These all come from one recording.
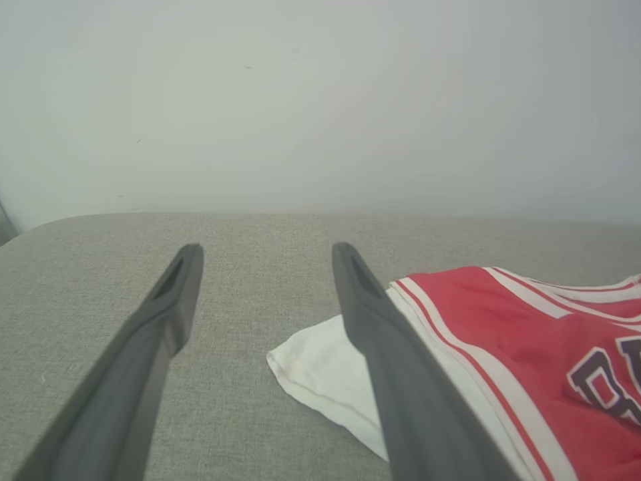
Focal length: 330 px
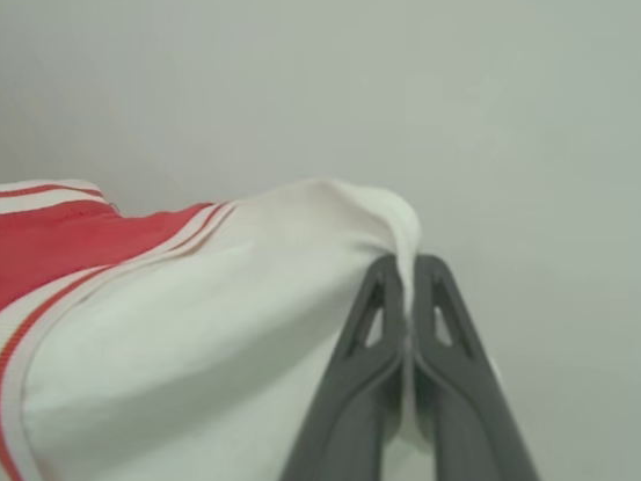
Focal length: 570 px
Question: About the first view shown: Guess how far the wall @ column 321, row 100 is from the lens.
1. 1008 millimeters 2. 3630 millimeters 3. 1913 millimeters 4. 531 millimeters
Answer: 4.

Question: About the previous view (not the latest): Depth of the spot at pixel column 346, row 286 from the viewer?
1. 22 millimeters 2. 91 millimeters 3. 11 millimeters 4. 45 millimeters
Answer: 2.

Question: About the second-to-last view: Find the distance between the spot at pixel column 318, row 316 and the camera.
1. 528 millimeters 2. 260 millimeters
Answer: 2.

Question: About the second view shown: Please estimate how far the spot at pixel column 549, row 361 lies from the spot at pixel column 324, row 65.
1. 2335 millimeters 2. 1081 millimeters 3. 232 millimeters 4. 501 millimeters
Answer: 3.

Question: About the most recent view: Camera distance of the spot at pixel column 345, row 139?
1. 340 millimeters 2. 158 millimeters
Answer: 1.

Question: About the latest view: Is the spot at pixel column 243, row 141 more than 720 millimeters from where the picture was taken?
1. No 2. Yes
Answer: 1.

